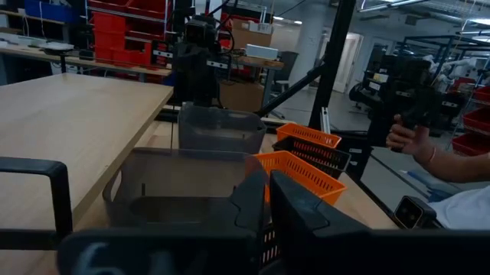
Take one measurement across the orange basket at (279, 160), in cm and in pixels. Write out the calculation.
True size ≈ 16.5 cm
Edge pixels: (258, 154), (340, 192)
Size in pixels = √((340 − 258)² + (192 − 154)²) = 90 px
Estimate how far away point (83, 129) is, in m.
0.256
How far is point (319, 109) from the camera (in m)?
0.812
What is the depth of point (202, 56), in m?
0.539
